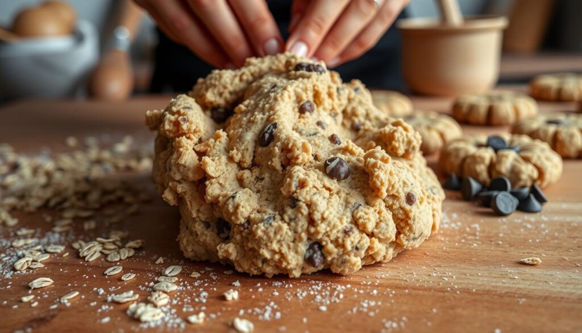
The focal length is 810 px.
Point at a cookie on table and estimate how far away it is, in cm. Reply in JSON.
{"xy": [502, 159], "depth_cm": 55.4}
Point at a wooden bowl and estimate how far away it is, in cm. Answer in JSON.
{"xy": [451, 54], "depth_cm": 78.4}
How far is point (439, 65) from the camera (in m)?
0.795
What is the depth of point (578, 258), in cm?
45.6
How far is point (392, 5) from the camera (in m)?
0.583
